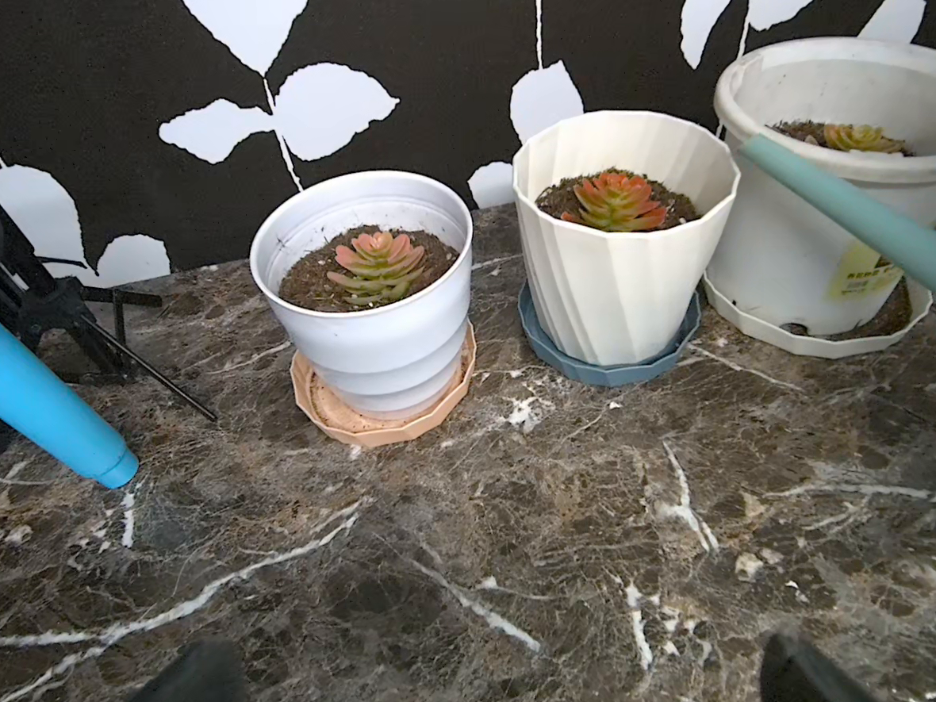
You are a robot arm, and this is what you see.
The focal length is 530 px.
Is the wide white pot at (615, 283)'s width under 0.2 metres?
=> yep
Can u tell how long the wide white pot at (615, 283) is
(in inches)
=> ~6.5 inches
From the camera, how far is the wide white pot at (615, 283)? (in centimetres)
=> ~31.3 centimetres
